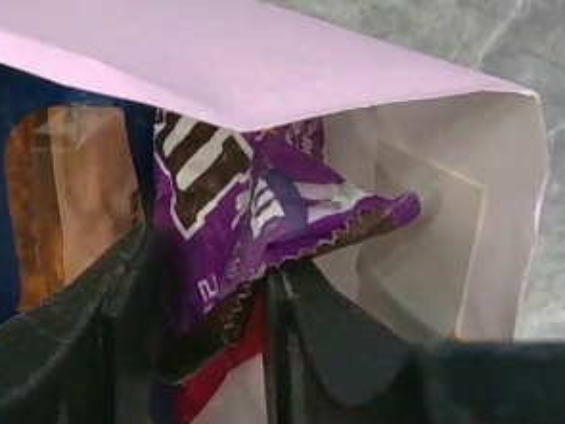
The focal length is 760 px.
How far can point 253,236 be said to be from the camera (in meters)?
0.12

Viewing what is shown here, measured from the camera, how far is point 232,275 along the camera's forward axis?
12.5cm

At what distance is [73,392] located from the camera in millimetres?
76

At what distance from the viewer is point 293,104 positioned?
9.8 centimetres

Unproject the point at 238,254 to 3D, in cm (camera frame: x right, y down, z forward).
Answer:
(-0.7, 0.7, 12.3)

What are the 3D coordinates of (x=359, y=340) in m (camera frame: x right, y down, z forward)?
(0.009, 0.015, 0.091)

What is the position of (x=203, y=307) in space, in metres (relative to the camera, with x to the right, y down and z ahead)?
(-0.014, 0.016, 0.132)

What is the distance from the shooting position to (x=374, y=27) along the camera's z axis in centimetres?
30.8

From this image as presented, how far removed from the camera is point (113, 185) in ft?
0.50

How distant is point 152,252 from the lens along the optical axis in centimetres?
13.3

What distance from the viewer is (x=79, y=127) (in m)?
0.15

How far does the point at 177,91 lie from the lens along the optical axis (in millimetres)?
96
